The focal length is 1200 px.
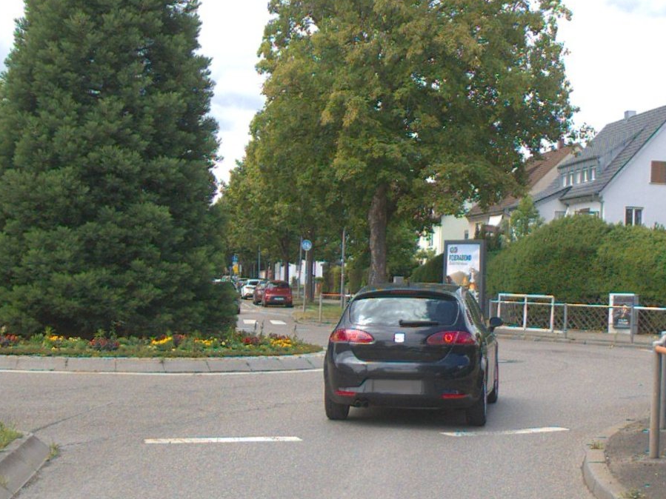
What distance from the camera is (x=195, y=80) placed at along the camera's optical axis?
77.0ft

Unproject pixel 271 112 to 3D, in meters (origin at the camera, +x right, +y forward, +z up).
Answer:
(-2.32, 45.05, 4.88)

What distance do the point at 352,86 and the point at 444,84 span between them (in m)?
5.19

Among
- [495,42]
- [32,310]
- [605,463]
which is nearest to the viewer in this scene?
[605,463]

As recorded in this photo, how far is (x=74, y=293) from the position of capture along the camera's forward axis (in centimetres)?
2156

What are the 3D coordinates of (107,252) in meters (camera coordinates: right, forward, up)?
(-4.19, 22.14, -0.05)

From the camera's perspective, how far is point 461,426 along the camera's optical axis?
486 inches

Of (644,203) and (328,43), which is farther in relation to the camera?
(644,203)

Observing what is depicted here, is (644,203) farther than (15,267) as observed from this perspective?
Yes

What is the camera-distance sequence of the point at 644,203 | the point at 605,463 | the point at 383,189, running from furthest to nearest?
the point at 644,203 > the point at 383,189 > the point at 605,463

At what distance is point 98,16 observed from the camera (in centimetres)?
2314

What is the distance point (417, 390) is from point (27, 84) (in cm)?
1359

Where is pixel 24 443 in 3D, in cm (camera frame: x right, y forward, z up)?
(-256, 987, -153)

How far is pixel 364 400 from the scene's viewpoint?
12.2 metres

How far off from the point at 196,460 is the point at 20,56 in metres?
15.2

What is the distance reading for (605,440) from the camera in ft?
34.9

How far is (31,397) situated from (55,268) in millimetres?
6892

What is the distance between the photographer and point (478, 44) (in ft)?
157

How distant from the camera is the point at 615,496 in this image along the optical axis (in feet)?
27.2

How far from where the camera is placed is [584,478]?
9.40 m

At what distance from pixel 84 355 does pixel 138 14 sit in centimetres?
693

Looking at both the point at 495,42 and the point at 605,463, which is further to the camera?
the point at 495,42

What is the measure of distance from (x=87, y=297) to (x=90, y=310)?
0.86 ft
